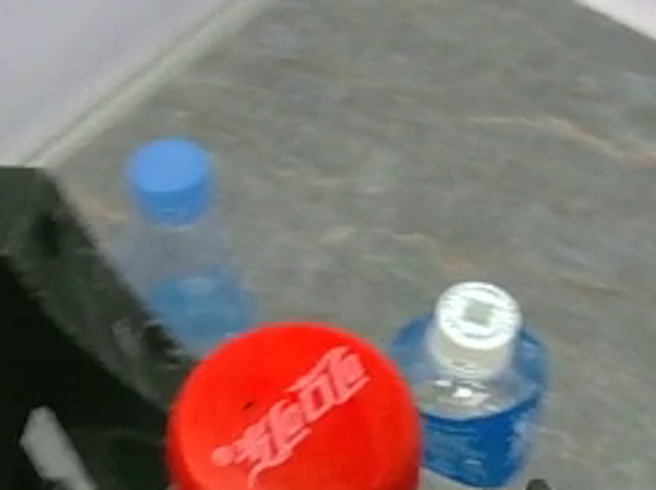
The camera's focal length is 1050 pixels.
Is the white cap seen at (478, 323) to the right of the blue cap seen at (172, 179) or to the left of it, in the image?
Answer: right
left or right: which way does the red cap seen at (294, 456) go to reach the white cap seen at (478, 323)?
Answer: right
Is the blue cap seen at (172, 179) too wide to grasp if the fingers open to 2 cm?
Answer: Yep
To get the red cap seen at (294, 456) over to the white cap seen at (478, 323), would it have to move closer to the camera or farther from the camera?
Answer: farther
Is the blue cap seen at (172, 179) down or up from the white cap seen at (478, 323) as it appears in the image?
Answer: up
